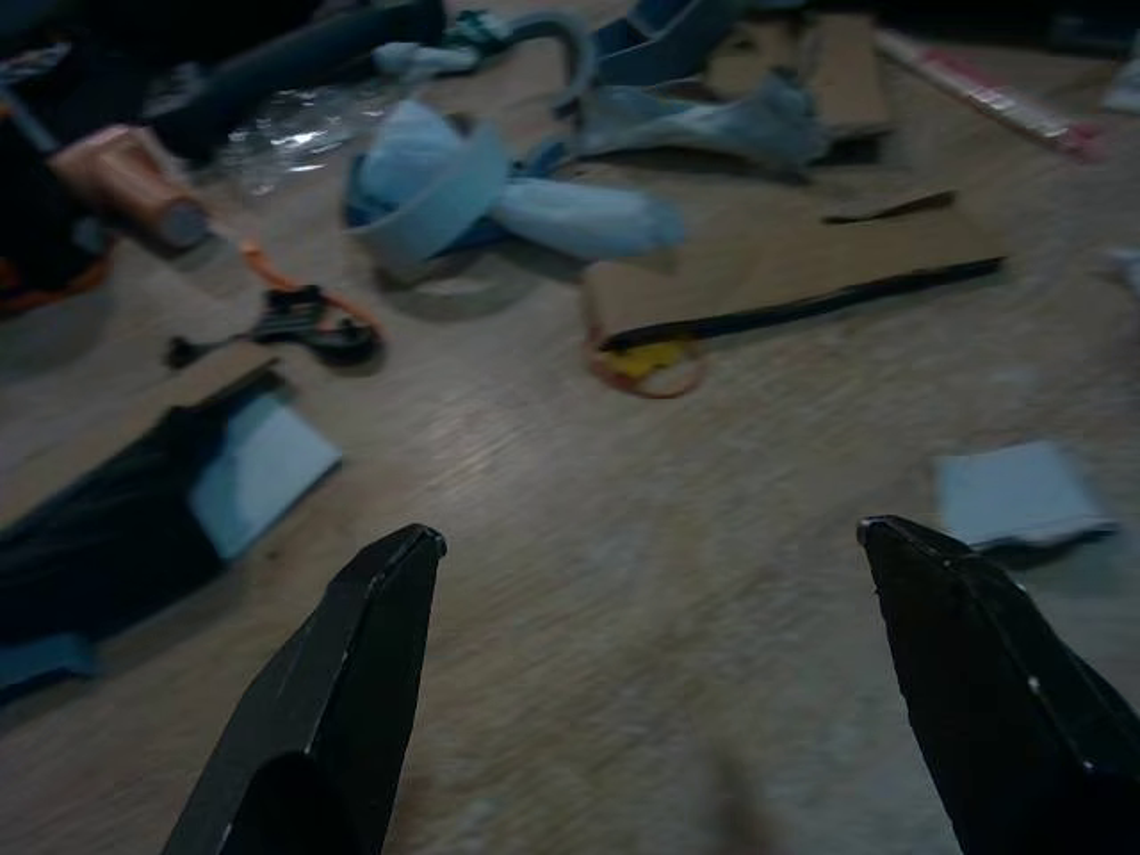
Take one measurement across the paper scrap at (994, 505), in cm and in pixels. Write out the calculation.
True size ≈ 4.2 cm
Endpoints: (939, 515), (1092, 489)
Apparent size = √((1092 - 939)² + (515 - 489)²) = 155 px
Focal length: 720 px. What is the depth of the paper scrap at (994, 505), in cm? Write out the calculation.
Depth = focal length × true size / apparent size = 720 × 4.2 / 155 = 19.5 cm
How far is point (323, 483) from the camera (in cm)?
26.3
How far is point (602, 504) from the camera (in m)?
0.23
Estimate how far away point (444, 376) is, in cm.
28.4
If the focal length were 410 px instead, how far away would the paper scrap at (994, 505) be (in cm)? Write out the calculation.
Depth = focal length × true size / apparent size = 410 × 4.2 / 155 = 11.1 cm
